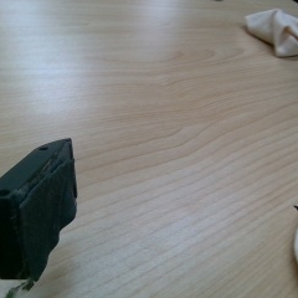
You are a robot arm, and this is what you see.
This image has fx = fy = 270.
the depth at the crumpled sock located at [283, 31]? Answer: Roughly 0.312 metres.
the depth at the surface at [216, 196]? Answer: Roughly 0.151 metres.
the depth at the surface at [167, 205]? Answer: Roughly 0.139 metres.
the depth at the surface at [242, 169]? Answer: Roughly 0.172 metres.
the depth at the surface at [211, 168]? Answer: Roughly 0.166 metres.
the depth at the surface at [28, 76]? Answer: Roughly 0.184 metres.
